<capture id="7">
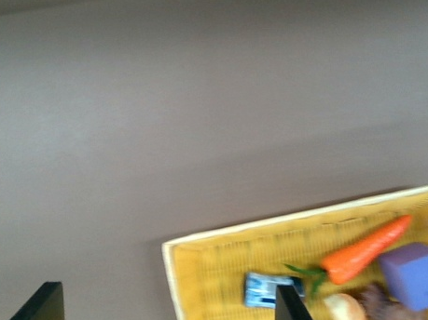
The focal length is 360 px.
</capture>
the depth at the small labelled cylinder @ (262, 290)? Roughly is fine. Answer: Estimated at 48 centimetres.
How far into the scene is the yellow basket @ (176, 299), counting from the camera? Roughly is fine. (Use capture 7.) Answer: Looks like 47 centimetres.
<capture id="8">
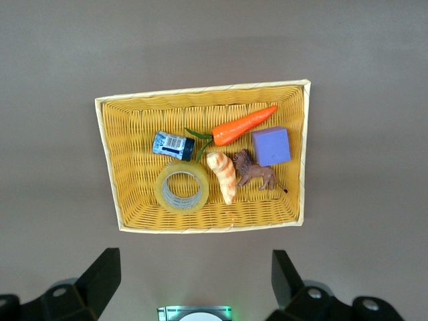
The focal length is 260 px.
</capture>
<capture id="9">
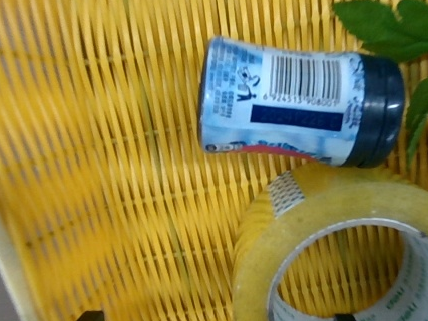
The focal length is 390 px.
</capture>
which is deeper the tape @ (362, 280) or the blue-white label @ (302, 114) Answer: The tape.
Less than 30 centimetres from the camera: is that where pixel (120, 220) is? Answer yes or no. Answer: yes
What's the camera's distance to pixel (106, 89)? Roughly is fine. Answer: Approximately 19 centimetres.
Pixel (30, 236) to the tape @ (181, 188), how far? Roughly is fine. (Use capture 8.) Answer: Close to 39 centimetres.
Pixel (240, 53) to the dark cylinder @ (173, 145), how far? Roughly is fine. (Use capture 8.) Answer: Looks like 22 centimetres.
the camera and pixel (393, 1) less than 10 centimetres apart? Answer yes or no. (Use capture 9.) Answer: no
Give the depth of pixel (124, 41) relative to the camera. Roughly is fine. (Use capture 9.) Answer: Depth: 19 centimetres.
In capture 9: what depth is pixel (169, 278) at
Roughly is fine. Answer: Estimated at 21 centimetres.
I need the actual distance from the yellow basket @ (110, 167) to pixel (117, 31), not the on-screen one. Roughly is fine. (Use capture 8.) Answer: Roughly 26 centimetres in a straight line.
